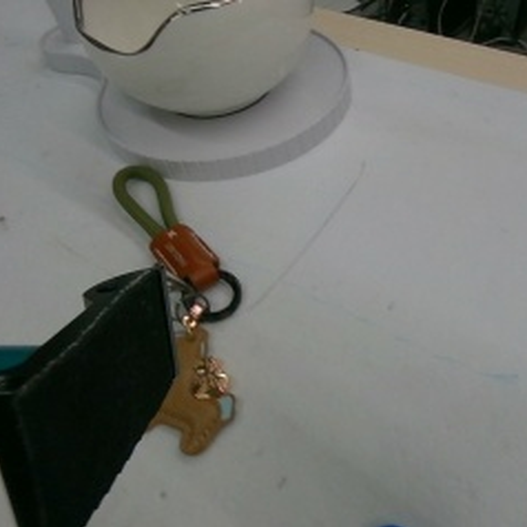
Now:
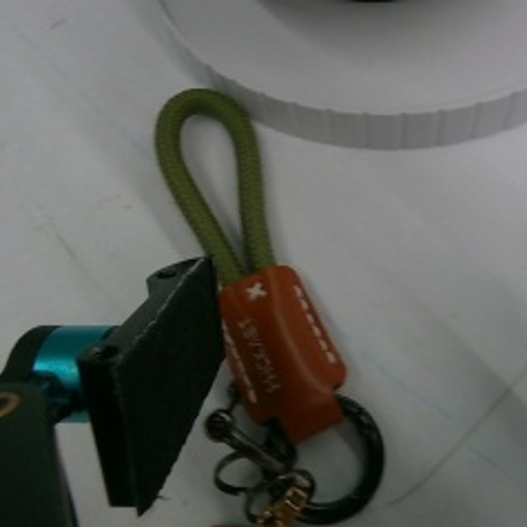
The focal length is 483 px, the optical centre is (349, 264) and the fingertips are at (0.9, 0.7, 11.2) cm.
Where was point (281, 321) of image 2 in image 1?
[186, 243]
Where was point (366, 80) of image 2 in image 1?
[216, 147]
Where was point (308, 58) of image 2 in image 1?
[187, 143]
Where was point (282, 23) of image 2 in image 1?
[172, 131]
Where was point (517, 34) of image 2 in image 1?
[285, 118]
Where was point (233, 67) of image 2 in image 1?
[150, 152]
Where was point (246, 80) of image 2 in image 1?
[157, 155]
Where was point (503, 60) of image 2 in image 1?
[280, 129]
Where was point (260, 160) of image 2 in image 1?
[169, 193]
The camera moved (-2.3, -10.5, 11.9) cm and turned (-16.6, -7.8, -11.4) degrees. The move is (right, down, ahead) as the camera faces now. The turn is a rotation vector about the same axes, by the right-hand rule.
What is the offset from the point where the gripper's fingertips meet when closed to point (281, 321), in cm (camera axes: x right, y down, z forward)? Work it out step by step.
Match in image 1: (186, 243)
Lens distortion: small
Corrected for the turn = (186, 243) rotated by (16.6, 7.8, 11.4) degrees = (270, 74)
Parallax in y = 74 - 321 = -247 px
Pixels from centre = 74 - 264 = -190 px
Depth = (focal length * move down - pixels from centre * move ahead) / parallax = (483 * (-10.5) - (-190) * 11.9) / (-247) = (-5071.5 - (-2261)) / (-247) = -2810.5 / (-247) = 11.4 cm
Right of the camera = (x - centre x) * depth / focal length = (281 - 349) * 11.4 / 483 = -1.6 cm
Down from the camera = (y - centre y) * depth / focal length = (321 - 264) * 11.4 / 483 = 1.3 cm
From the fingertips = (right, down, depth) - fingertips = (-1.6, 1.3, 11.4) - (0.9, 0.7, 11.2) = (-2.5, 0.6, 0.2) cm
Would closing now pinch that exact spot? maybe
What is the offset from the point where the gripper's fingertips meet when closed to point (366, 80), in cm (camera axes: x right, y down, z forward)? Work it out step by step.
Match in image 1: (216, 147)
Lens distortion: small
Corrected for the turn = (216, 147) rotated by (16.6, 7.8, 11.4) degrees = (315, -32)
Parallax in y = -32 - 80 = -112 px
Pixels from centre = -32 - 264 = -296 px
Depth = (focal length * move down - pixels from centre * move ahead) / parallax = (483 * (-10.5) - (-296) * 11.9) / (-112) = (-5071.5 - (-3522.4)) / (-112) = -1549.1 / (-112) = 13.8 cm
Right of the camera = (x - centre x) * depth / focal length = (366 - 349) * 13.8 / 483 = 0.5 cm
Down from the camera = (y - centre y) * depth / focal length = (80 - 264) * 13.8 / 483 = -5.3 cm
From the fingertips = (right, down, depth) - fingertips = (0.5, -5.3, 13.8) - (0.9, 0.7, 11.2) = (-0.4, -6.0, 2.6) cm
Would closing now pinch that exact spot? no
